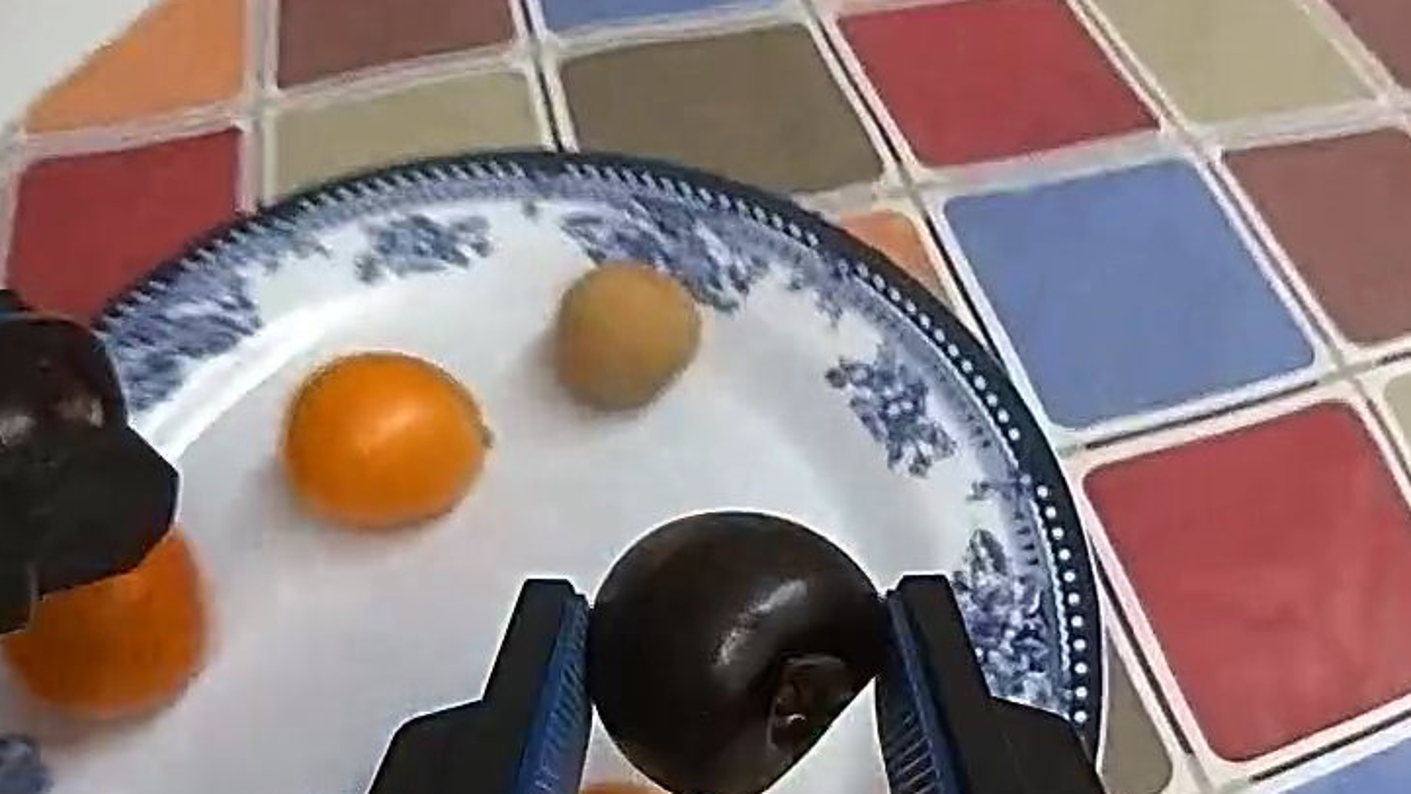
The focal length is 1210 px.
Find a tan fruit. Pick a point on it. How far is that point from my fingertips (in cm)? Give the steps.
Where the fingertips would meet: at (744, 623), depth ≈ 12.9 cm
Tan fruit: at (628, 335), depth ≈ 22.5 cm
Ahead = object depth - fingertip depth = 22.5 - 12.9 = 9.6 cm
Right of the fingertips ≈ -2.1 cm
Down from the fingertips ≈ -2.8 cm
Total distance = √(ahead² + right² + down²) = √(9.6² + (-2.1)² + (-2.8)²) = 10.2 cm
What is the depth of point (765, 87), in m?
0.30
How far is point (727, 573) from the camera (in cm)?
11.5
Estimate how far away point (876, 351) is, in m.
0.23
